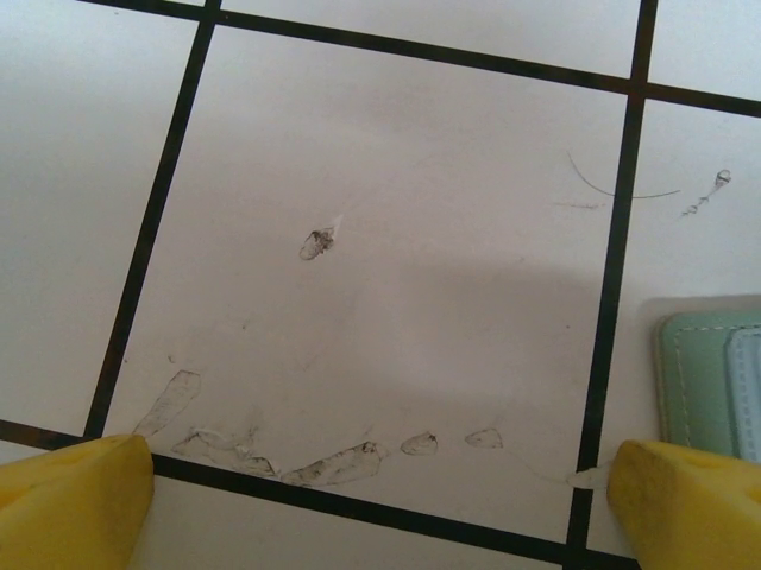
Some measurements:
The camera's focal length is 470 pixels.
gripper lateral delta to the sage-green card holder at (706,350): Right by 65 mm
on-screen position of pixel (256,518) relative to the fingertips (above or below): Below
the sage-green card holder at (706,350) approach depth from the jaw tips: 11 mm
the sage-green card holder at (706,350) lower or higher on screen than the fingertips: Higher
